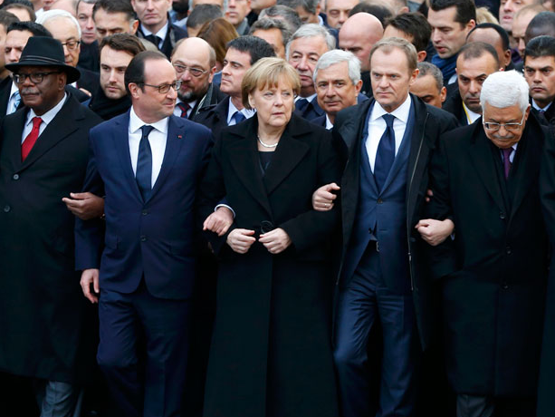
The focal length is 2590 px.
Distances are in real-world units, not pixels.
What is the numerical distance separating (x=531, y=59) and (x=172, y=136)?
224 centimetres

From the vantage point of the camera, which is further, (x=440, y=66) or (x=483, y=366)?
(x=440, y=66)

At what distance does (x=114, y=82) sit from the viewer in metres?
16.0

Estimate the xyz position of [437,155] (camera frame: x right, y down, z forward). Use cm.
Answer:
(85, -28, 1369)

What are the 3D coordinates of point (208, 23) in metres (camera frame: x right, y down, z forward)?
(-0.49, -1.32, 18.54)

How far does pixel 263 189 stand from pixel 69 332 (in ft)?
5.22

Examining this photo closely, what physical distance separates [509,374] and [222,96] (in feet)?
12.8

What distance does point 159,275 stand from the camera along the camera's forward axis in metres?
13.7

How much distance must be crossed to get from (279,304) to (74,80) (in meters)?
2.40

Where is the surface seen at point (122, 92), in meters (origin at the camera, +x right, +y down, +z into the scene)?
(-0.96, -0.72, 16.08)

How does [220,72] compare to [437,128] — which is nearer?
[437,128]

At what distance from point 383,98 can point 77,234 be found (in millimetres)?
1858

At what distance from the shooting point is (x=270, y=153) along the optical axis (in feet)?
45.0

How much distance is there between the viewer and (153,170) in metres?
14.0

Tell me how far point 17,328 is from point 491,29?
15.0 ft

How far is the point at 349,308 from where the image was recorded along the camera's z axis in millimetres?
13634

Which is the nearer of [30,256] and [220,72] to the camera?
[30,256]

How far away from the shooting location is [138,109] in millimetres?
14182

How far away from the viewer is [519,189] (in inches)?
524

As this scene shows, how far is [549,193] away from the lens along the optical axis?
1307 cm

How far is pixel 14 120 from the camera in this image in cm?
1478
